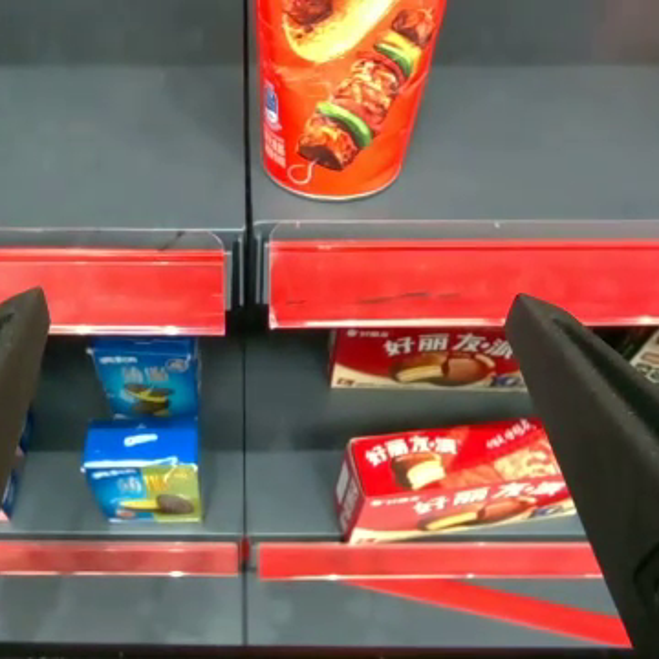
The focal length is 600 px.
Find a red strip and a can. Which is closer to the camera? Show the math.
Red strip: pixel (345, 282), depth ≈ 31.6 cm
Can: pixel (345, 48), depth ≈ 25.5 cm
Depths: 25.5 < 31.6
Closer: can
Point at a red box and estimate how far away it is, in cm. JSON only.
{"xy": [467, 476], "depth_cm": 50.2}
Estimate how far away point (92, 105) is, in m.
0.351
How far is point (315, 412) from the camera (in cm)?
64.8
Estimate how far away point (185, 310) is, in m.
0.308
